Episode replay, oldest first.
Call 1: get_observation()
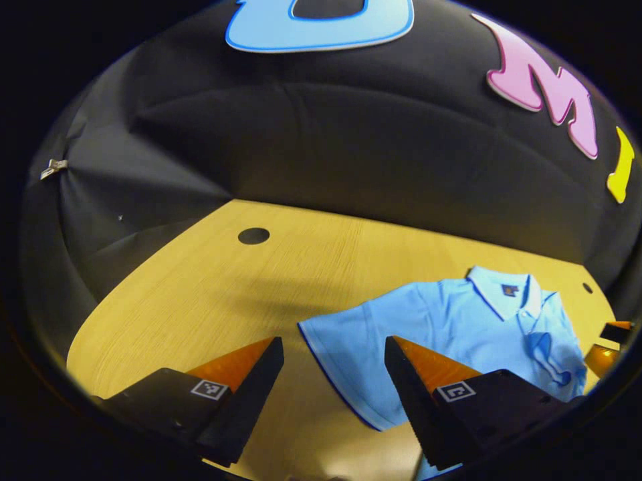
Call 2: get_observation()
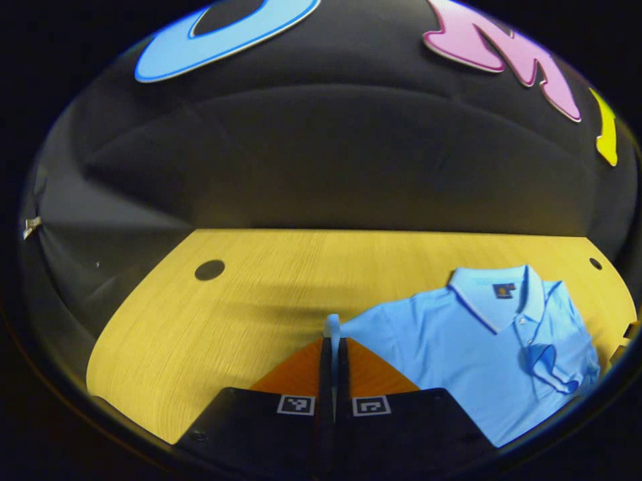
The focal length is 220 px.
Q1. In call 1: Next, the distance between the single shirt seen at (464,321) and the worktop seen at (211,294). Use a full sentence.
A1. The direct distance between the single shirt seen at (464,321) and the worktop seen at (211,294) works out to 31.0 cm.

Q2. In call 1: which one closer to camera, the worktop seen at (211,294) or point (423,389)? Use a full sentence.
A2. Of the worktop seen at (211,294) and point (423,389), the one in front from the camera's view is point (423,389).

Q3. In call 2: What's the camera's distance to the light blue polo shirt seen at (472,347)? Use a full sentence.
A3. The light blue polo shirt seen at (472,347) is at a depth of 15.6 cm.

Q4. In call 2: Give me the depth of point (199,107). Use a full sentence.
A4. From the lens, point (199,107) is about 19.5 cm away.

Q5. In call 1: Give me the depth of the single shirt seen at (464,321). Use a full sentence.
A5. The single shirt seen at (464,321) appears at a camera distance of 20.5 cm.

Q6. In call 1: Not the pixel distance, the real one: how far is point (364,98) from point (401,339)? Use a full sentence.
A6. As the crow flies, point (364,98) to point (401,339) is 31.9 cm.

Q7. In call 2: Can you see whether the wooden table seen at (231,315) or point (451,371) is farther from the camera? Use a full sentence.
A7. Out of the wooden table seen at (231,315) and point (451,371), the one further from the camera is the wooden table seen at (231,315).

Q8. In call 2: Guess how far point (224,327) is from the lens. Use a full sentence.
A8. Seen from the camera, point (224,327) lies at a depth of 19.7 cm.

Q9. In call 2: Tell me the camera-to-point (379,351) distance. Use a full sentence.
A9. Measured from the camera, point (379,351) is 18.1 cm away.

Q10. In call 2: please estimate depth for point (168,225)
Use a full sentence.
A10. In camera coordinates, point (168,225) has a depth of 37.3 cm.

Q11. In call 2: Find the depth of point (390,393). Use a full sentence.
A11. The camera is separated from point (390,393) by 6.6 cm.

